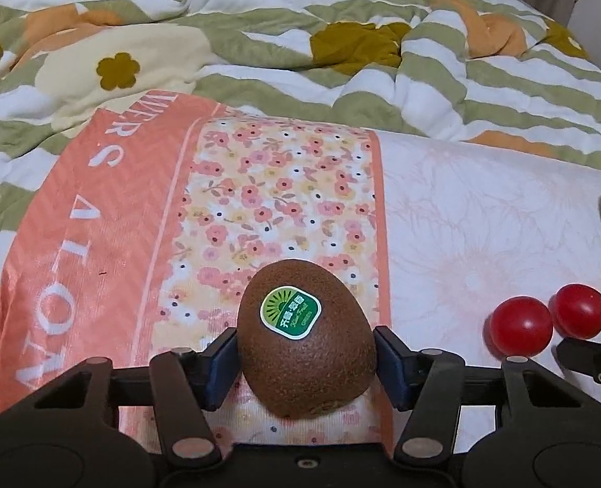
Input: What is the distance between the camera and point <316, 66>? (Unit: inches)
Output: 22.3
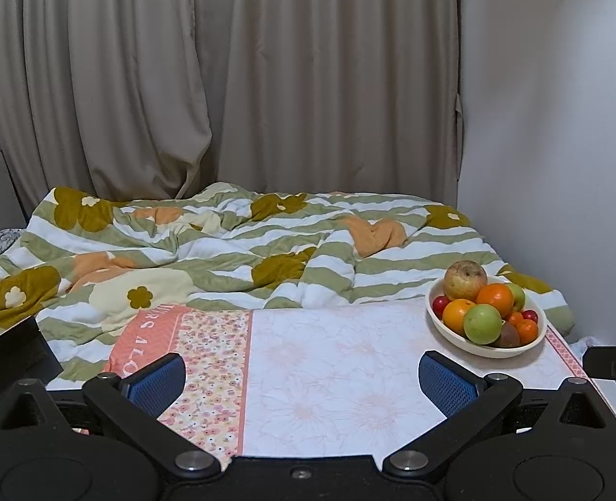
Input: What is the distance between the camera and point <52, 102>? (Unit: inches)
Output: 48.0
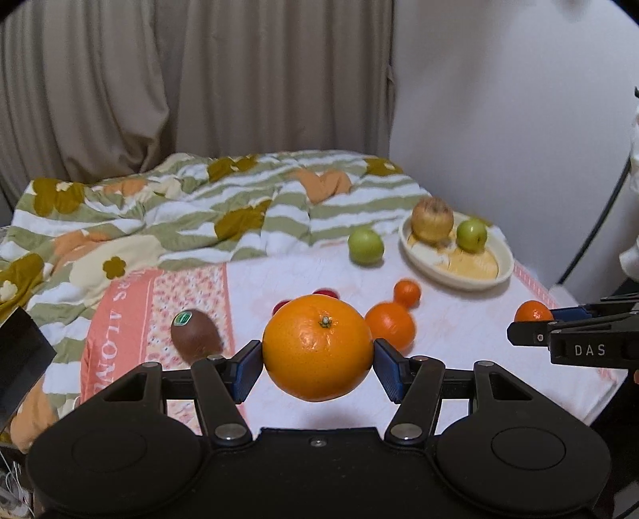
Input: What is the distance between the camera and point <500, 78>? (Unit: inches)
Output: 27.4
